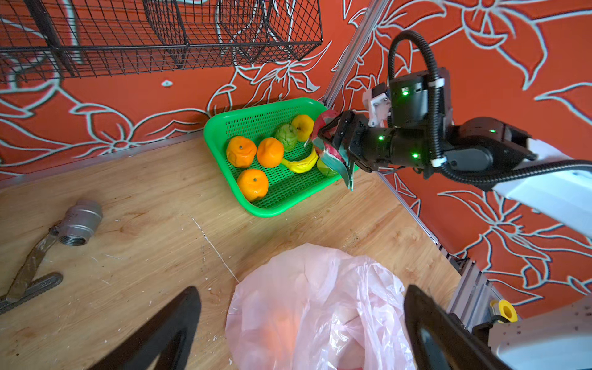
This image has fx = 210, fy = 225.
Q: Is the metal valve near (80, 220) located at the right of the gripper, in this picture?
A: no
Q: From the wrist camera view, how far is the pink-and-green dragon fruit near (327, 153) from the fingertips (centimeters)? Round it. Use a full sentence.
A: From the end effector fingertips to the pink-and-green dragon fruit near (327, 153) it is 33 cm.
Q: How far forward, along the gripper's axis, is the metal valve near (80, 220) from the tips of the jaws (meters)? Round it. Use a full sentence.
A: The gripper's remaining advance to be level with the metal valve near (80, 220) is 0.22 m.
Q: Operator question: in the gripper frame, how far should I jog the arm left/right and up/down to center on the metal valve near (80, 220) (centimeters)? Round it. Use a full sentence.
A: The in-plane displacement from the gripper axis to the metal valve near (80, 220) amounts to 36 cm to the left and 12 cm down.
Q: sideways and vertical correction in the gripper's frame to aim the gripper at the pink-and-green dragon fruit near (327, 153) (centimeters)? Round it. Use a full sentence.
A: To line the gripper up with the pink-and-green dragon fruit near (327, 153) in its own frame, it should move 6 cm to the right and 6 cm down.
